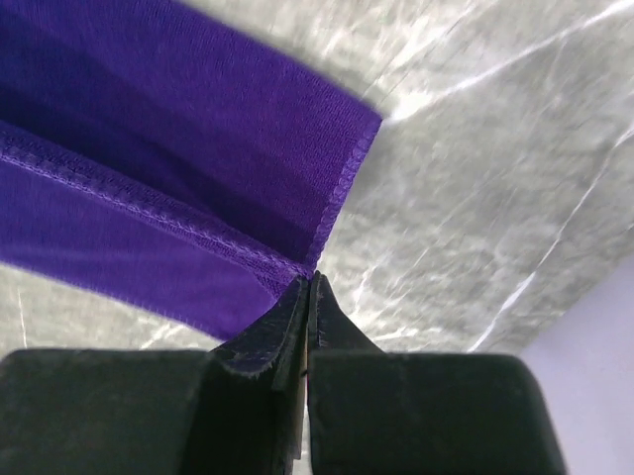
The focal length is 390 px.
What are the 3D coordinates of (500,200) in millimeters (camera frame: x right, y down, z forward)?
(89, -18, 197)

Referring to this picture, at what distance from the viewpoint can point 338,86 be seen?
0.17 meters

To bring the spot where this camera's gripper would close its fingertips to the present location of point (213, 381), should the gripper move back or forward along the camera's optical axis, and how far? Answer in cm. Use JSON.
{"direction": "back", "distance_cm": 11.3}

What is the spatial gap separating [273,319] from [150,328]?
0.19 m

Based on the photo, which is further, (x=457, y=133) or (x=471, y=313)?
(x=471, y=313)

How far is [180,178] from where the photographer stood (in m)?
0.18

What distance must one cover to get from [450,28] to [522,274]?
0.14m

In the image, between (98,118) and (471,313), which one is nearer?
(98,118)

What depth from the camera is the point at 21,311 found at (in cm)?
24.8

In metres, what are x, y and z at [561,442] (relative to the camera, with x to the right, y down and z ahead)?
(0.147, 0.130, 0.240)

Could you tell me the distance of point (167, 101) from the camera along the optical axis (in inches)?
6.57

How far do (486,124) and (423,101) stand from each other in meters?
0.03

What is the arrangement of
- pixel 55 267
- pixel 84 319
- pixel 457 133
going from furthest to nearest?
pixel 84 319
pixel 55 267
pixel 457 133

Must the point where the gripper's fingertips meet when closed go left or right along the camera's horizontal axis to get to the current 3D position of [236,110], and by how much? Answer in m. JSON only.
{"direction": "left", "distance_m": 0.033}

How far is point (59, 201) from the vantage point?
0.19m

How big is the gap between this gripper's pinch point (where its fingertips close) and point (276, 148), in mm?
64

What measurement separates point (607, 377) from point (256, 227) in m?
0.23

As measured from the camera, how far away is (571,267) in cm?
22.1

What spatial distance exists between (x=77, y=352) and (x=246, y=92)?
0.15 m

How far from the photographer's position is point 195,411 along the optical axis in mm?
32

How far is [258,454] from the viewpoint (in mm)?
57

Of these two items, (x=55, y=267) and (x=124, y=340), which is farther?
(x=124, y=340)

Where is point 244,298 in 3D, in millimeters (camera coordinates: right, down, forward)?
(-46, 36, 221)

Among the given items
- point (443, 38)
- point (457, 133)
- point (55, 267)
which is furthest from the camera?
point (55, 267)

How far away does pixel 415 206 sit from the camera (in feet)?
0.66

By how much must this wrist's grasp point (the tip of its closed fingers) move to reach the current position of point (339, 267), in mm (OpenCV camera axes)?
(13, 0, 74)

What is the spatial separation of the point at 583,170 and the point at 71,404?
0.22 metres
